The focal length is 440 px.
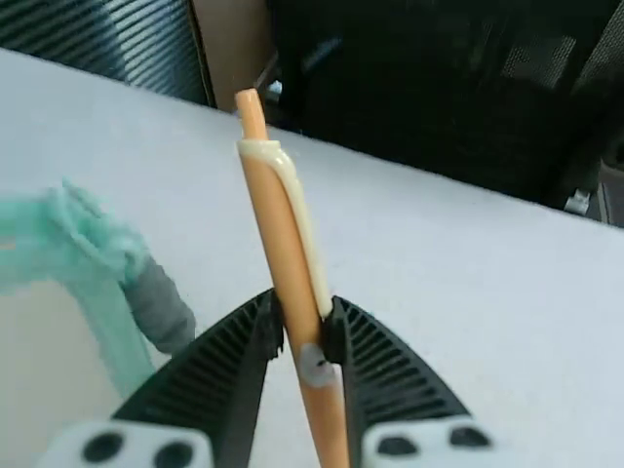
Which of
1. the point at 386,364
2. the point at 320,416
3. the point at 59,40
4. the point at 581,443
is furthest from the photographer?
the point at 59,40

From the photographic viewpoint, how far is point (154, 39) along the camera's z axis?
1.034 meters

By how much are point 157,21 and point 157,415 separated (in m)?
1.142

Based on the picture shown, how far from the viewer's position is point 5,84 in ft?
1.527

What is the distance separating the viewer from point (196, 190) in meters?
0.394

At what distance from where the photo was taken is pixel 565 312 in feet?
1.142

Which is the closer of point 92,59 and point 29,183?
point 29,183

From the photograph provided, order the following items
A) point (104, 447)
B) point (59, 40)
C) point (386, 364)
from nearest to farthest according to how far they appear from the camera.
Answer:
point (104, 447) → point (386, 364) → point (59, 40)

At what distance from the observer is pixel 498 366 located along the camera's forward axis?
12.35 inches

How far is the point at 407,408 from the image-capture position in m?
0.086

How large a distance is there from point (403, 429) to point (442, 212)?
34.7 centimetres

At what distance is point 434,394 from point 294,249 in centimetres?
5.6

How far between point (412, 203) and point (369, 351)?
31.8 cm

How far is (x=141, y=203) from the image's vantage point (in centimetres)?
37.9

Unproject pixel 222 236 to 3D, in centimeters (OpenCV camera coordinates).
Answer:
(-8.2, 0.2, 36.5)

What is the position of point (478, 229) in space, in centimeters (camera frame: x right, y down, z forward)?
(14.1, -0.4, 39.6)

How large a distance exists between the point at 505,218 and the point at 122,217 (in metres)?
0.338

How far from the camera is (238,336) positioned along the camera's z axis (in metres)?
0.110

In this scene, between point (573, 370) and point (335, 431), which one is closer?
point (335, 431)

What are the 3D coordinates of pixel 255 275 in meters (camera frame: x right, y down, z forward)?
(-0.051, 0.032, 0.344)

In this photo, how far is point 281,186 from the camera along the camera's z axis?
12.2cm

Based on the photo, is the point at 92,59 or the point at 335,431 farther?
the point at 92,59

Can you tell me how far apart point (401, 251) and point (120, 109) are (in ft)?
1.050
